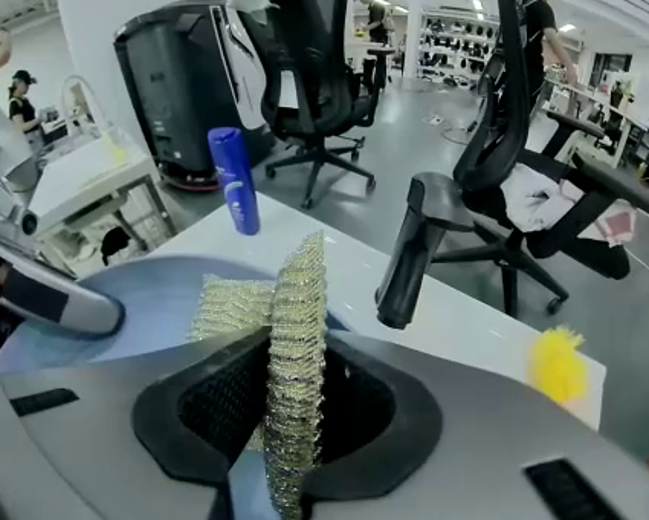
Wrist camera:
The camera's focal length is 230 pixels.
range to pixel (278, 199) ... 1.209 meters
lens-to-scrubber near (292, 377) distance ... 0.086 meters
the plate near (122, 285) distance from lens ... 0.122 meters
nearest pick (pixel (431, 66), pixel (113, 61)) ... pixel (113, 61)
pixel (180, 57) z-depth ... 0.684 meters
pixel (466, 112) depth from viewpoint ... 2.349 meters
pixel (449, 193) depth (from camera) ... 0.146 meters
